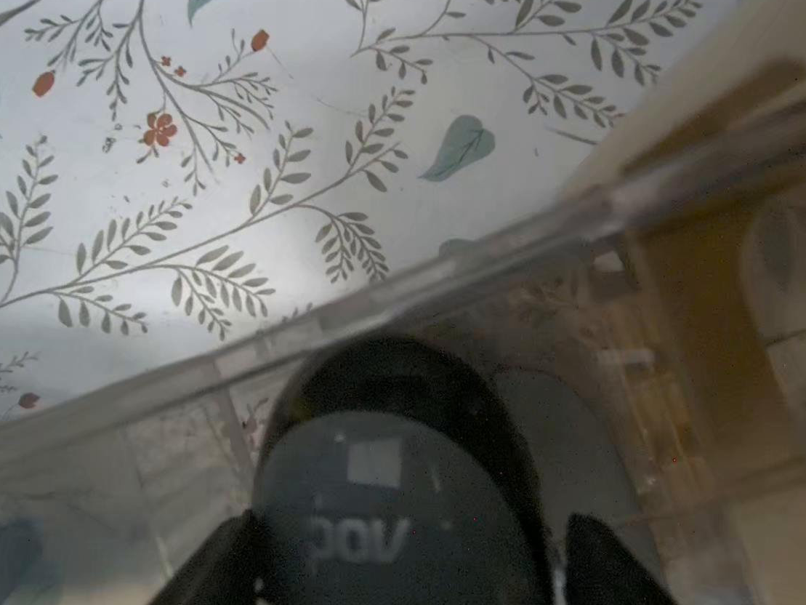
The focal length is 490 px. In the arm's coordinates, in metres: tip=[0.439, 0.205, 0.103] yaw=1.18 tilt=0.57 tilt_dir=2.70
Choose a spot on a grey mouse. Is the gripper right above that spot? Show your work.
Grey mouse: at (389, 445)
Spot straight below the gripper: (421, 546)
Gap right in the image: about -0.007 m
Gap up in the image: about 0.021 m
Image right, in the arm's axes = (cos(yaw), sin(yaw)) = (cos(1.18), sin(1.18)) = (0.381, 0.925)
Image up, in the arm's axes = (-sin(yaw), cos(yaw)) = (-0.925, 0.381)
Move = gap right * image right + gap up * image up = -0.007 * (0.381, 0.925) + 0.021 * (-0.925, 0.381) = (-0.022, 0.002) m
Goal = tip + move = (0.439, 0.205) + (-0.022, 0.002) = (0.417, 0.207) m
Length of the move = sqrt((-0.022)^2 + 0.002^2) = 0.022 m
Lined up (within 0.02 m)? 0.022 >= 0.02, so no
